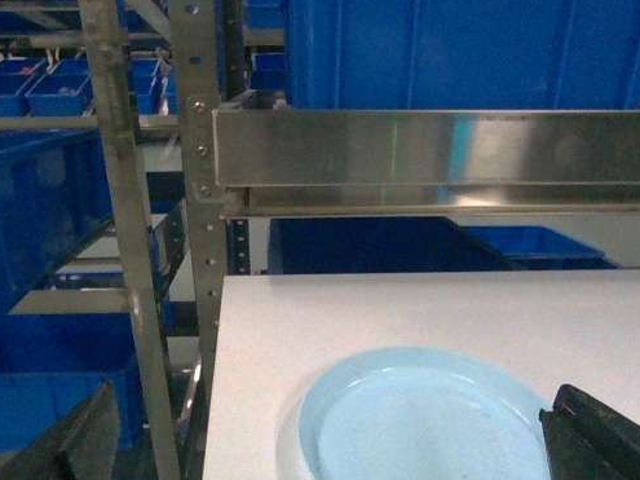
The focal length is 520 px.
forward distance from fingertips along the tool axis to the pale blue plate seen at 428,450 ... 0.175 metres
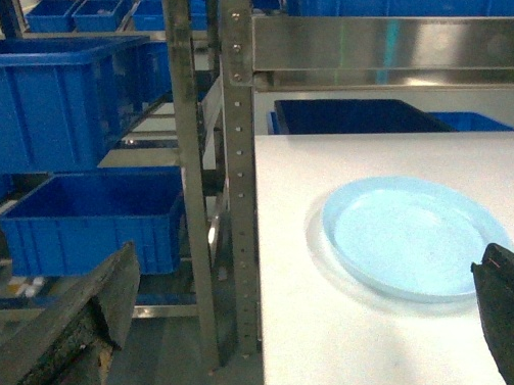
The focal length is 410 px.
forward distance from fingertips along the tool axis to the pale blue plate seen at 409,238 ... 0.254 metres
